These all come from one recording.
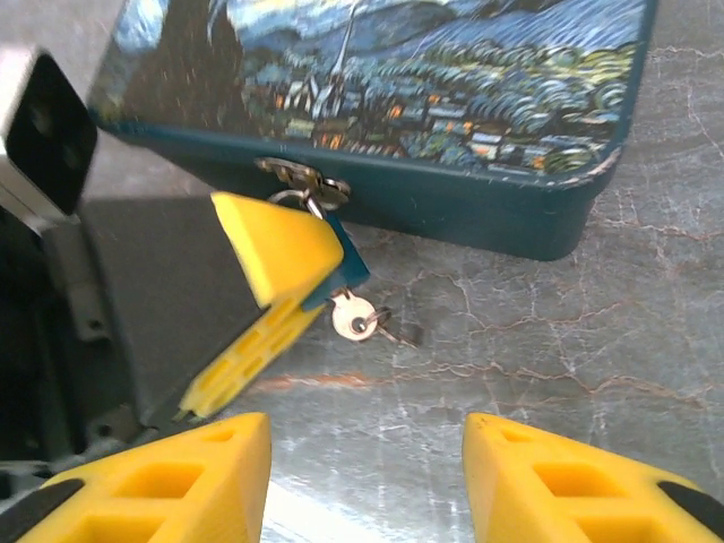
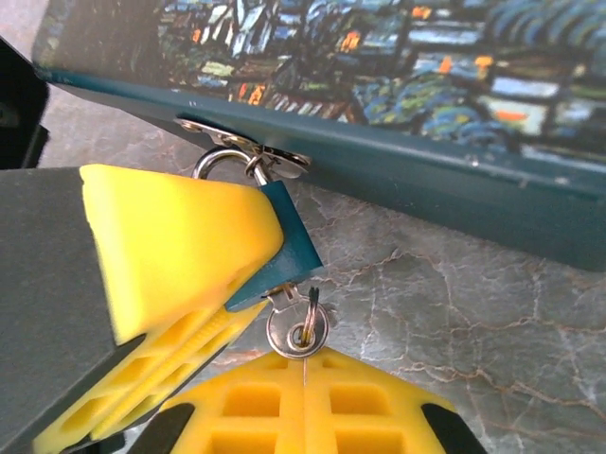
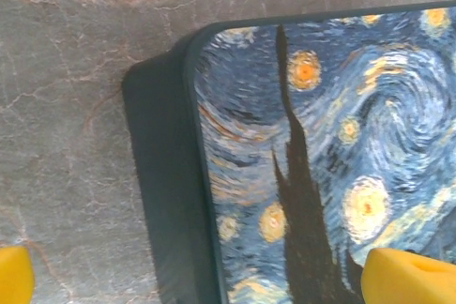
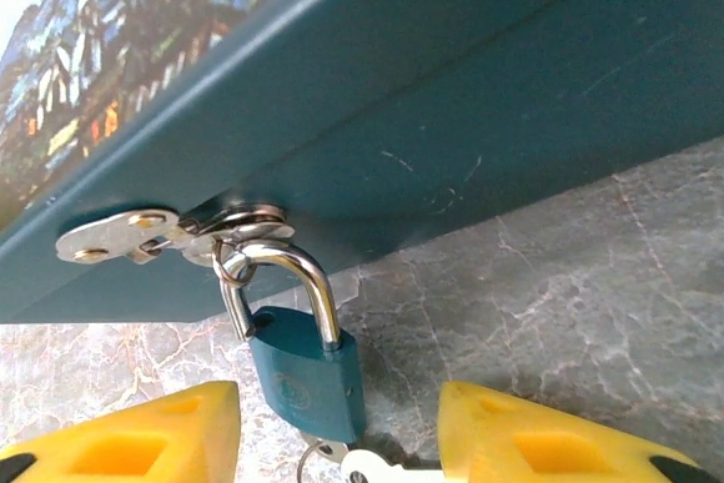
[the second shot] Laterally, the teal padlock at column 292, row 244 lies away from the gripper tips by 4 mm to the left.
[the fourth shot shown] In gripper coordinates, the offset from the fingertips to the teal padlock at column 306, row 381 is 7 mm to the left, 3 mm up and 3 mm forward.
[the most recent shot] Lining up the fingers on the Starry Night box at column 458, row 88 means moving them 13 mm to the right and 62 mm up.
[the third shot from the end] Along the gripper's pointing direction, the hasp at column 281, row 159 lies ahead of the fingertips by 25 mm.
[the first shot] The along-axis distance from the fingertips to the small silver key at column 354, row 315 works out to 53 mm.
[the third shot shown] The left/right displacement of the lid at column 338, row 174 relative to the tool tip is 47 mm to the right.
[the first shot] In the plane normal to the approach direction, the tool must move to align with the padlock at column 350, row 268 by 5 mm to the left and 10 mm up.
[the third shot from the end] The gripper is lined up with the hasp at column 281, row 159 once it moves 7 mm to the left and 46 mm up.
